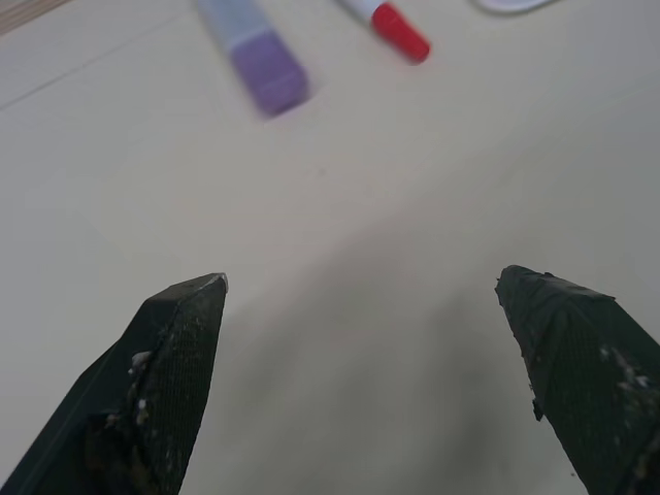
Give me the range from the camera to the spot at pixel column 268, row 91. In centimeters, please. About 18.6 centimetres.
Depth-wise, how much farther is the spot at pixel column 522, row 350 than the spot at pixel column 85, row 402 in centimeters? About 3.3 centimetres.
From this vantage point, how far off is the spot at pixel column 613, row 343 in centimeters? About 6.3 centimetres.
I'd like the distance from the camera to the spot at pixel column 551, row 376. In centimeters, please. About 7.9 centimetres.
